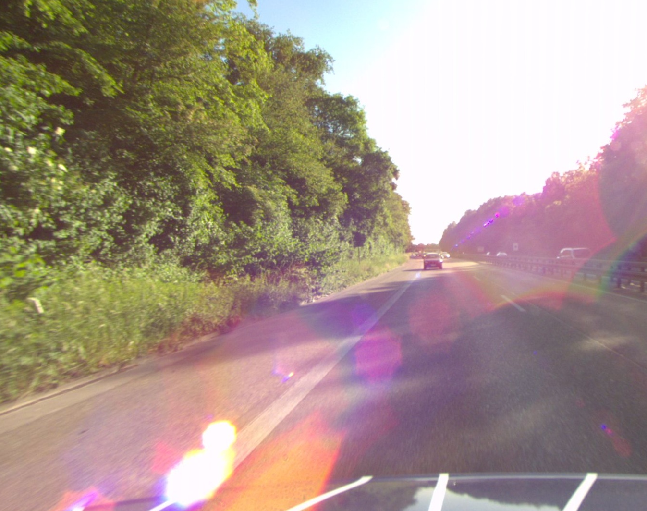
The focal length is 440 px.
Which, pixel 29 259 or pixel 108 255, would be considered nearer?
pixel 29 259

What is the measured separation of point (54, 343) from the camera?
23.5 ft

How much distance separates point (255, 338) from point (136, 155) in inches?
279

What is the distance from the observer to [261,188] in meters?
23.1

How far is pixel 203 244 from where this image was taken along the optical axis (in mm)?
16622

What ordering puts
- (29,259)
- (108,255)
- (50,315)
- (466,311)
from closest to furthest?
(50,315) → (29,259) → (466,311) → (108,255)

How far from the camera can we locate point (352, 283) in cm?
2329

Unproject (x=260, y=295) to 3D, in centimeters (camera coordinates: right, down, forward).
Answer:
(-156, 108, 1272)

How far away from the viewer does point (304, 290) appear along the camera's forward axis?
1613 cm

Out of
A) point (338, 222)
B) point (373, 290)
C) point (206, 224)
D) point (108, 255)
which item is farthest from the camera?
point (338, 222)

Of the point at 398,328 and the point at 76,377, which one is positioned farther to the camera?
the point at 398,328

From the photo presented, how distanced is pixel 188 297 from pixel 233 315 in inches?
39.1

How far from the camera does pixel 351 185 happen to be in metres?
37.2

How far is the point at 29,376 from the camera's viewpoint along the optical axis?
20.3 ft

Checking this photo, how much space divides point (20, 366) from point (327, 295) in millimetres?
10579

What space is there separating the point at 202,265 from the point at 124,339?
8.20 metres

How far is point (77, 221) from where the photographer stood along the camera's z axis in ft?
38.7

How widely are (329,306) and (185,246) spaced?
5166 mm

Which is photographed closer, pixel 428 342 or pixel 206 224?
pixel 428 342

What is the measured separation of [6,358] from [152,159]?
28.8 ft

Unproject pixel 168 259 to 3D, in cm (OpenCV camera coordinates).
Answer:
(-431, 12, 1466)

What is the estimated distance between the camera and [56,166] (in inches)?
412

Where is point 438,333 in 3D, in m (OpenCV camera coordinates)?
(2.33, 1.59, 8.67)
